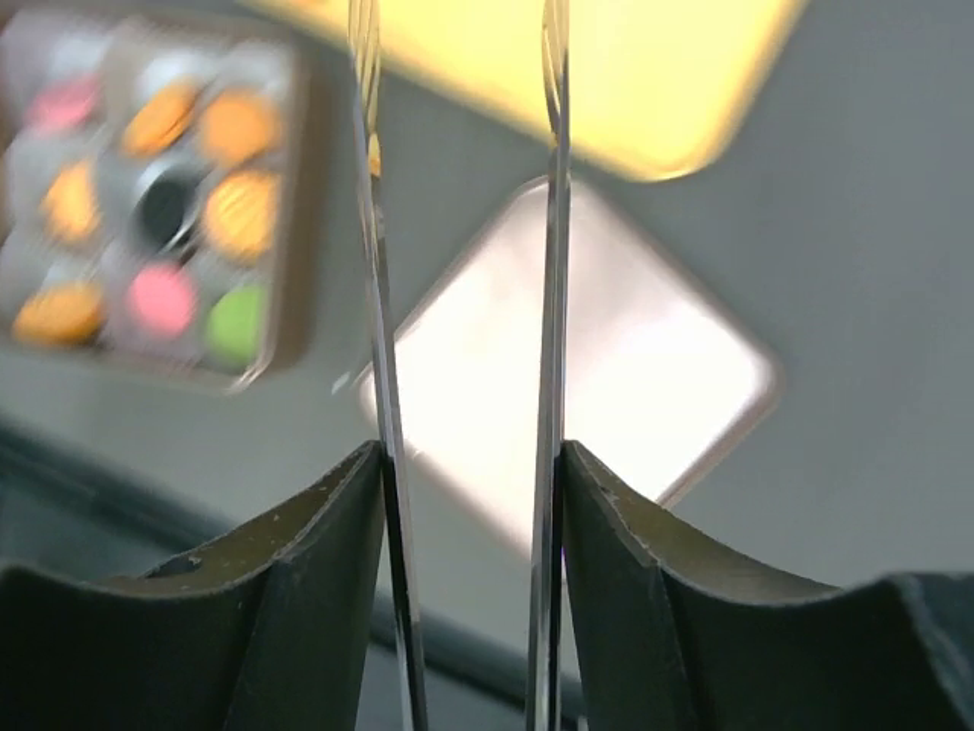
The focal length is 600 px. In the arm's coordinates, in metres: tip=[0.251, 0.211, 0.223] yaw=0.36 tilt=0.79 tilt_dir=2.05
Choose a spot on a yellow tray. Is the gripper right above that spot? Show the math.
Yellow tray: pixel (667, 72)
Going straight down, the gripper lands at: (517, 374)
Offset right in the picture ≈ 0.080 m
Offset up in the picture ≈ 0.168 m
Picture right, in the arm's axes = (cos(yaw), sin(yaw)) = (cos(0.36), sin(0.36)) = (0.936, 0.352)
Picture up, in the arm's axes = (-sin(yaw), cos(yaw)) = (-0.352, 0.936)
Move = offset right × picture right + offset up × picture up = 0.080 × (0.936, 0.352) + 0.168 × (-0.352, 0.936) = (0.016, 0.185) m
Goal = tip + move = (0.251, 0.211) + (0.016, 0.185) = (0.267, 0.396) m
Distance to move = √(0.016² + 0.185²) = 0.186 m
Lined up (within 0.02 m)? 0.186 ≥ 0.02, so no
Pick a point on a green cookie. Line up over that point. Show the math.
Green cookie: pixel (235, 320)
Going straight down, the gripper lands at: (517, 374)
Offset right in the picture ≈ -0.168 m
Offset up in the picture ≈ 0.030 m
Picture right, in the arm's axes = (cos(yaw), sin(yaw)) = (cos(0.36), sin(0.36)) = (0.936, 0.352)
Picture up, in the arm's axes = (-sin(yaw), cos(yaw)) = (-0.352, 0.936)
Move = offset right × picture right + offset up × picture up = -0.168 × (0.936, 0.352) + 0.030 × (-0.352, 0.936) = (-0.168, -0.031) m
Goal = tip + move = (0.251, 0.211) + (-0.168, -0.031) = (0.083, 0.180) m
Distance to move = √((-0.168)² + (-0.031)²) = 0.171 m
Lined up to begin with (within 0.02 m)? 0.171 ≥ 0.02, so no
